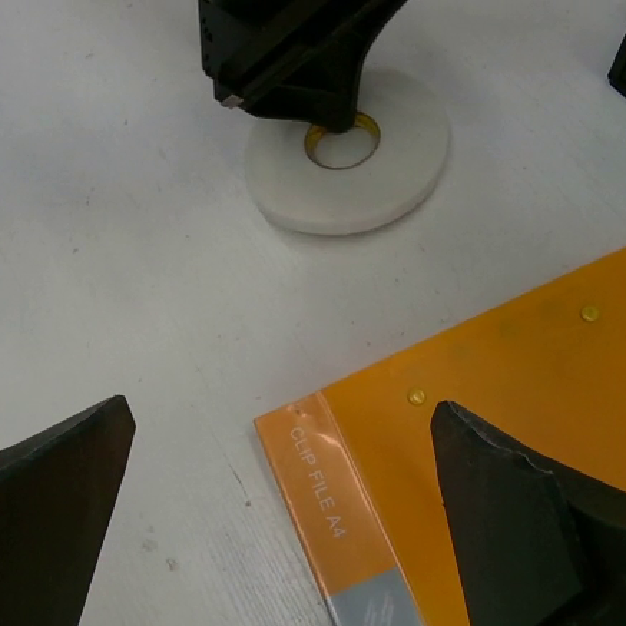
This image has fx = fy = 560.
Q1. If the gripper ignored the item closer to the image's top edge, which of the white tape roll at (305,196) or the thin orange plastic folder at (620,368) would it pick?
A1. the thin orange plastic folder

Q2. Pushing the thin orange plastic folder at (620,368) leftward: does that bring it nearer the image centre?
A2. yes

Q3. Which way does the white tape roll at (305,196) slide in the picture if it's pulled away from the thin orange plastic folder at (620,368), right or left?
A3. left

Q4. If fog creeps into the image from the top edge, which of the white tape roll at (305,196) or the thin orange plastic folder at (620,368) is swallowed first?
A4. the white tape roll

